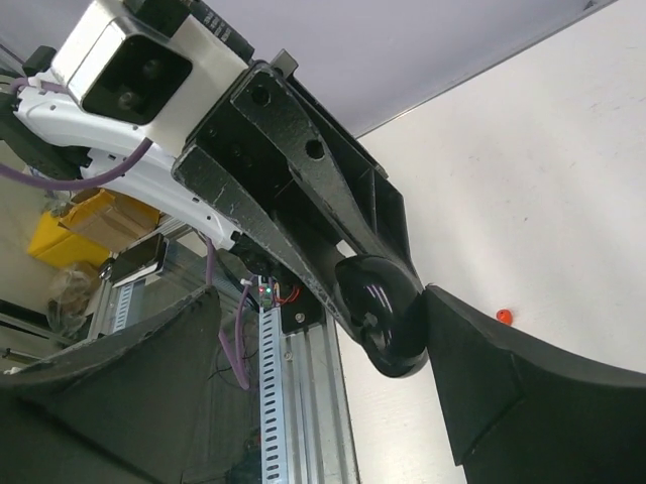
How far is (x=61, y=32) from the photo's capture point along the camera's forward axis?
0.614 meters

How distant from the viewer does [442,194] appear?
552mm

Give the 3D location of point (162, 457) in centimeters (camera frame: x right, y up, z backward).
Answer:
(-4.0, -5.2, -9.6)

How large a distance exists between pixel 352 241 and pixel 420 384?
0.328 m

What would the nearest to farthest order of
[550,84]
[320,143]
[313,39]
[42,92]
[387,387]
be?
[320,143], [42,92], [387,387], [550,84], [313,39]

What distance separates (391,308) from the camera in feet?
0.465

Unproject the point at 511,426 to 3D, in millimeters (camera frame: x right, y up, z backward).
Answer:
(38, -37, -79)

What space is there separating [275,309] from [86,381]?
0.552 meters

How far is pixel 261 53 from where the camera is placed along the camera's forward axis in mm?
651

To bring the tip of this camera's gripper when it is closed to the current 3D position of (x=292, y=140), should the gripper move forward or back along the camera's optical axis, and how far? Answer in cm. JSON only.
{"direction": "forward", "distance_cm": 2.3}

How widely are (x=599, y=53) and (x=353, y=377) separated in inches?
21.66

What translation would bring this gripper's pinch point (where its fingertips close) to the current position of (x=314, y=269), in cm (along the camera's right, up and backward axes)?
(-0.3, 0.7, -2.6)

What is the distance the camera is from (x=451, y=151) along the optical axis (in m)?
0.582

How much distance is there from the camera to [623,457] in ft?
0.179

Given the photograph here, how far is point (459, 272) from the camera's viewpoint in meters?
0.482

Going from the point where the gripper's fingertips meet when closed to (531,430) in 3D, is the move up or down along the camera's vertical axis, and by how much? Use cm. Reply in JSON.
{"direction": "down", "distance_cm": 1.7}

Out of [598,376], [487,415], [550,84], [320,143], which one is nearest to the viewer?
[598,376]

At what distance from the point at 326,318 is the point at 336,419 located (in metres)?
0.136

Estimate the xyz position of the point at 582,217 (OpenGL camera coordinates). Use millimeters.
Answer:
(292, 31, -440)

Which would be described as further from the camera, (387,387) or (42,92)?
(387,387)

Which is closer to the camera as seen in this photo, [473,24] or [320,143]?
[320,143]

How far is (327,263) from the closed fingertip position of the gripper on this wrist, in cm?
4.1

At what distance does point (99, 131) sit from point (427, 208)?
408mm

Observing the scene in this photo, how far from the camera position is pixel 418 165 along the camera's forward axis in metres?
0.601

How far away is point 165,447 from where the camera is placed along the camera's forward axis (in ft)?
0.321

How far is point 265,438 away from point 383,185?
16.54 inches

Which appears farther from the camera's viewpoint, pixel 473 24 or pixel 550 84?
pixel 473 24
